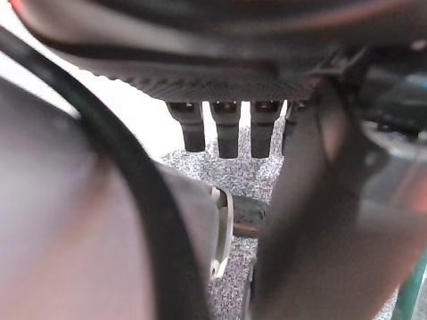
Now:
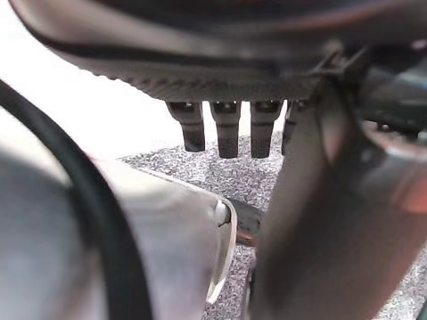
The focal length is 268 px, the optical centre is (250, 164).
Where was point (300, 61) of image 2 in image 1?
on the gripper
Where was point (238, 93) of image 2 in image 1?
on the gripper
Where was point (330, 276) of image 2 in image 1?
on the gripper
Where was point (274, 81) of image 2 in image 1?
on the gripper
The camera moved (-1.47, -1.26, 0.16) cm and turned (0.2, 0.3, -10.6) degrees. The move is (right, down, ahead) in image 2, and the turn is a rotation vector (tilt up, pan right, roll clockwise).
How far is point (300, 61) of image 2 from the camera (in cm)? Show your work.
Match in image 1: it moves with the camera, so can't triangulate
Depth by eye ≈ 5.8 cm
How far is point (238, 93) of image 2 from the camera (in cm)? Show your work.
Match in image 1: it moves with the camera, so can't triangulate
Depth by eye ≈ 7.2 cm
